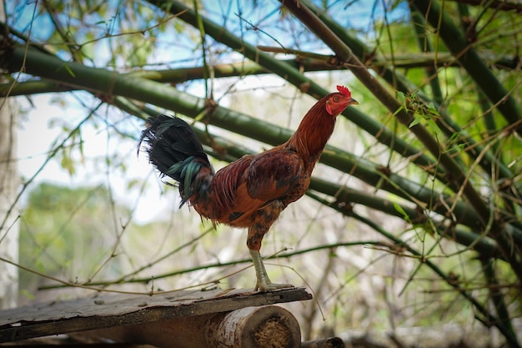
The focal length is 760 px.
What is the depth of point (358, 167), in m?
1.789
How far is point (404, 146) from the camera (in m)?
1.831
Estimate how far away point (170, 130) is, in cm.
152.0
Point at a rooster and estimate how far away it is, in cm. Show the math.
Position in the image: (245, 174)
Endpoints: (162, 174), (318, 158)
Size in the image = sqrt((318 - 162)^2 + (174 - 158)^2) = 157 px
Actual size ≈ 31.0 cm
Depth = focal length * actual size / size in the image = 760 * 31.0 / 157 = 150.1 cm
